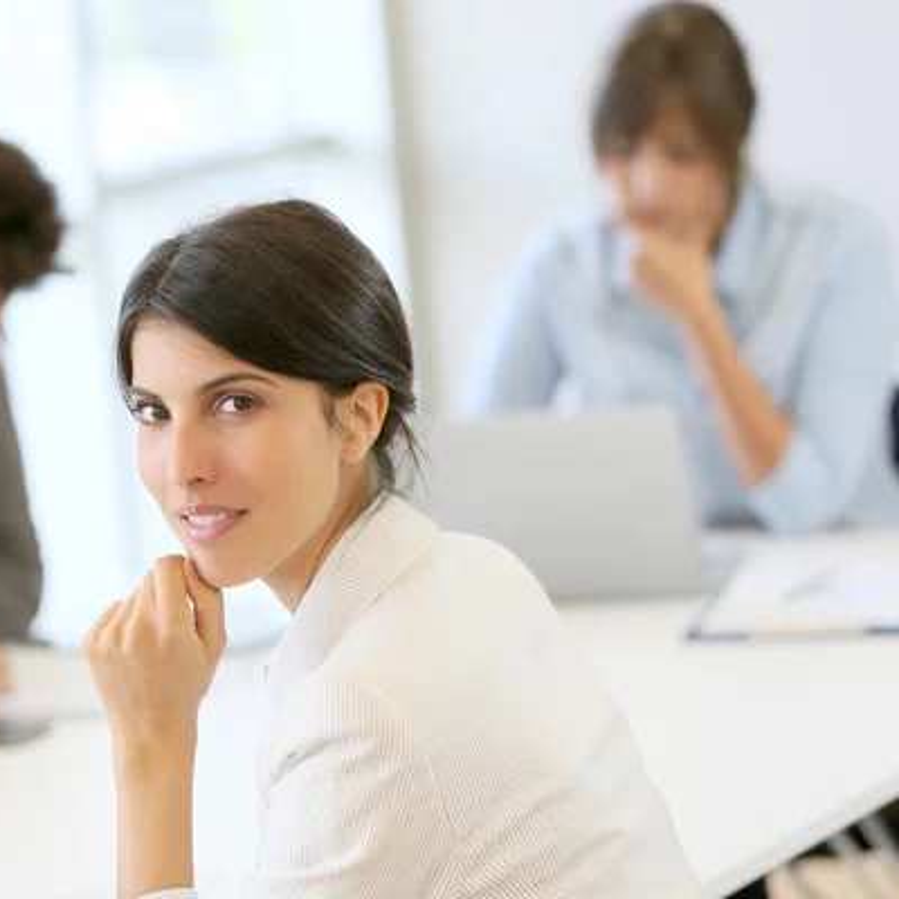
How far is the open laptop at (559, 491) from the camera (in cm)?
462.6
